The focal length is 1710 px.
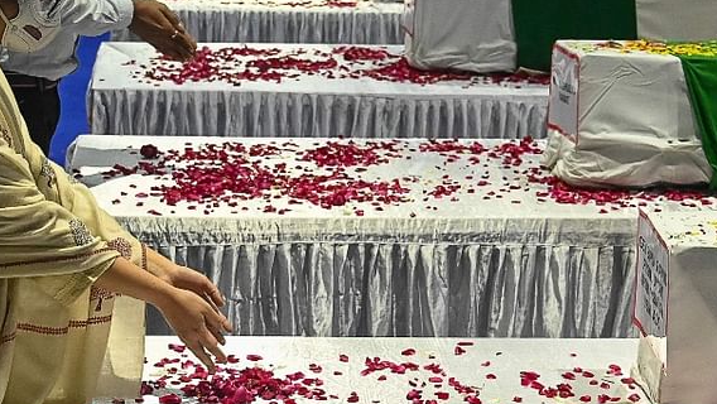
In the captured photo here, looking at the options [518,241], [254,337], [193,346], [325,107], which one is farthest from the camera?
[325,107]

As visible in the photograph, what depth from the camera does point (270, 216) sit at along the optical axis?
143 inches

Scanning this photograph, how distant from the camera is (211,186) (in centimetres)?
388

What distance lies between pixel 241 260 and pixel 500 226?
0.56m

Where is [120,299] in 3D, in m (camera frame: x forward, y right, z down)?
(2.58, -0.36, 0.15)

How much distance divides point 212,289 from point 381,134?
2.47 m

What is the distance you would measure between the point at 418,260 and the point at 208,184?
0.54 metres

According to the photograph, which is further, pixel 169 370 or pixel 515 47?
pixel 515 47

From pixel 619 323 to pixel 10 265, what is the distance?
1.78 meters

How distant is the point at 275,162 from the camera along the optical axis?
415 centimetres

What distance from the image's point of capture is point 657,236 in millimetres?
2643

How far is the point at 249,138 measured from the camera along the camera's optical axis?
4.56m

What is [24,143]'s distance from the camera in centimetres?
242

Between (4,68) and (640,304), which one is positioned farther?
(4,68)

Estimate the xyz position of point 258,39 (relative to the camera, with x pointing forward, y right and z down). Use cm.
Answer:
(644, -38, -61)

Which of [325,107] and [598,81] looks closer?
[598,81]

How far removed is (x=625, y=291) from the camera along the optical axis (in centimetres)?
368

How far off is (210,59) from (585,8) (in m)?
1.18

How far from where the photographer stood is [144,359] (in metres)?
2.73

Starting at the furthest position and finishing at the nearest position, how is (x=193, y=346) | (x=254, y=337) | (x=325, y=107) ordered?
1. (x=325, y=107)
2. (x=254, y=337)
3. (x=193, y=346)

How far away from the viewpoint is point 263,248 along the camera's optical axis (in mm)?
3634

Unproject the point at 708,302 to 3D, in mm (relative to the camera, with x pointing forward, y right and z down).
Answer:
(2596, 528, 151)

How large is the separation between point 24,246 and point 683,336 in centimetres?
100
